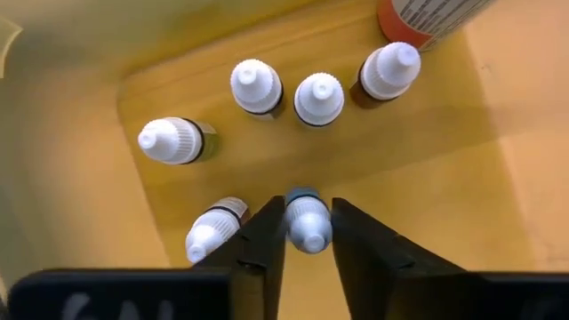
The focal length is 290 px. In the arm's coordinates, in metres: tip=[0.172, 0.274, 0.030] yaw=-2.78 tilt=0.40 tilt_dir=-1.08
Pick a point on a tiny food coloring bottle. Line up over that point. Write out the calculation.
Tiny food coloring bottle: pixel (309, 221)
Spot straight below the gripper: (313, 212)
Error right in the image ≈ -0.002 m
Error up in the image ≈ 0.000 m
Image right, in the arm's axes = (cos(yaw), sin(yaw)) = (cos(-2.78), sin(-2.78)) = (-0.935, -0.354)
Image up, in the arm's axes = (-sin(yaw), cos(yaw)) = (0.354, -0.935)
Move = error right × image right + error up × image up = -0.002 × (-0.935, -0.354) + 0.000 × (0.354, -0.935) = (0.002, 0.001) m
New position = tip + move = (0.172, 0.274) + (0.002, 0.001) = (0.174, 0.275) m
Distance to move = √(0.002² + 0.001²) = 0.002 m
Lined up before moving (within 0.02 m)? 0.002 < 0.02, so yes
